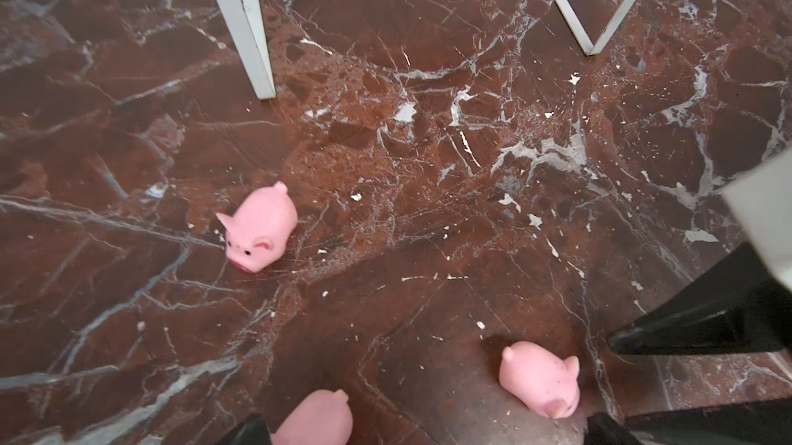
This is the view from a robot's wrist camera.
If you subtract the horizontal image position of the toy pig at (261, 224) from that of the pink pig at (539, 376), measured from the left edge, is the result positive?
yes
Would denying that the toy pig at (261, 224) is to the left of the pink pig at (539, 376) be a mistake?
yes
